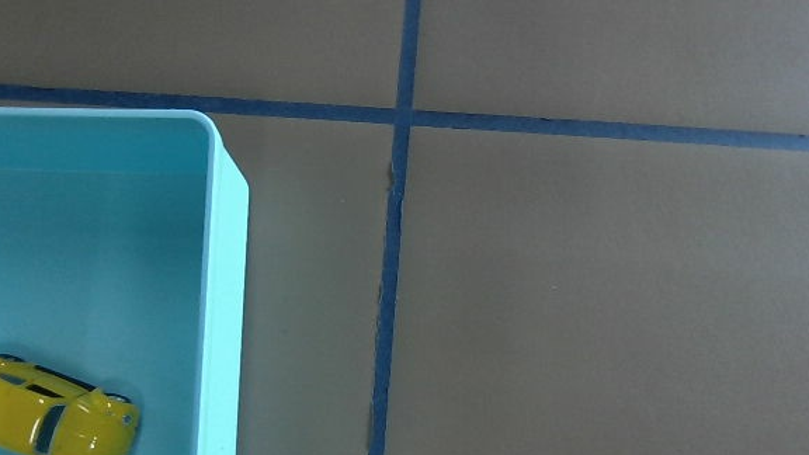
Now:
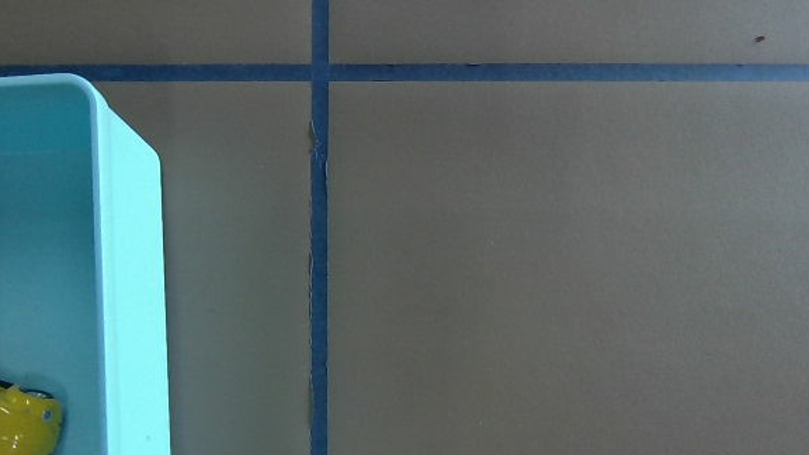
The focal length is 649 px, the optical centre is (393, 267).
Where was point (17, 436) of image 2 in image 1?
[96, 436]
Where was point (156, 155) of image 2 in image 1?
[246, 182]
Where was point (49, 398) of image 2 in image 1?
[128, 402]
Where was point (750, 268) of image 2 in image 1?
[802, 331]
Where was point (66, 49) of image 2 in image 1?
[171, 80]
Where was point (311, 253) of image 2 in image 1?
[381, 284]
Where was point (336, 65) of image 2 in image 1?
[418, 111]
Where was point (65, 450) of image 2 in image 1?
[137, 452]
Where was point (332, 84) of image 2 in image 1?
[412, 129]
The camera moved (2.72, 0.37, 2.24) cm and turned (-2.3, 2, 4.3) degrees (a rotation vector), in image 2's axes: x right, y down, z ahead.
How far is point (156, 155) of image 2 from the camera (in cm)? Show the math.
In image 1: (246, 182)
Lens distortion: small
Corrected for the turn = (246, 182) rotated by (2.3, -2, -4.3) degrees = (214, 167)
Shift in x = 214 - 156 = 58 px
Pixels from centre = 214 - 393 = -179 px
Depth = (focal length · move right - pixels from centre · move ahead) / shift = (649 · 2.72 - (-179) · 2.24) / 58 = (1765.28 - (-400.96)) / 58 = 2166.24 / 58 = 37.3 cm
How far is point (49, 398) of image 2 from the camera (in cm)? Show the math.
In image 1: (128, 402)
Lens distortion: small
Corrected for the turn = (128, 402) rotated by (2.3, -2, -4.3) degrees = (114, 397)
Shift in x = 114 - 49 = 65 px
Pixels from centre = 114 - 393 = -279 px
Depth = (focal length · move right - pixels from centre · move ahead) / shift = (649 · 2.72 - (-279) · 2.24) / 65 = (1765.28 - (-624.96)) / 65 = 2390.24 / 65 = 36.8 cm
